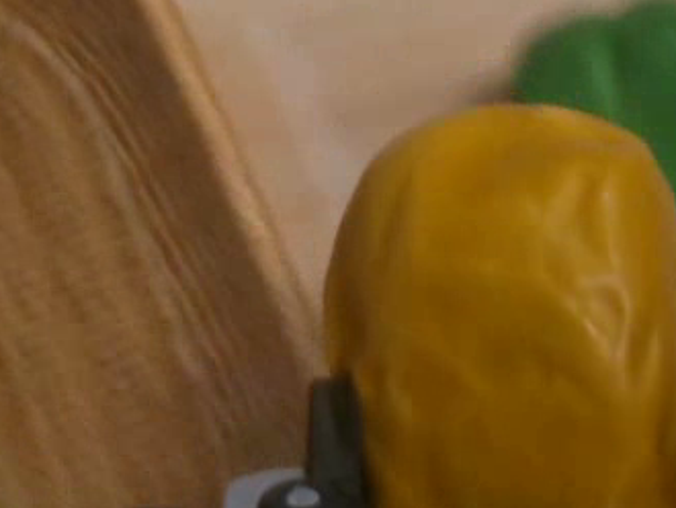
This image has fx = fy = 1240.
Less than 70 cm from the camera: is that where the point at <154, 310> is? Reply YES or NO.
YES
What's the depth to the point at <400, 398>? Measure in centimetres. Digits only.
16.7
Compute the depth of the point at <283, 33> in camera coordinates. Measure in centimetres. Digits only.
38.7
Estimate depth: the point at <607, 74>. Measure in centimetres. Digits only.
32.9
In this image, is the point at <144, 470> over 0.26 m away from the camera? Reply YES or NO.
YES
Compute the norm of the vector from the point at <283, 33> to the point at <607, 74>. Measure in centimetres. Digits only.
10.8
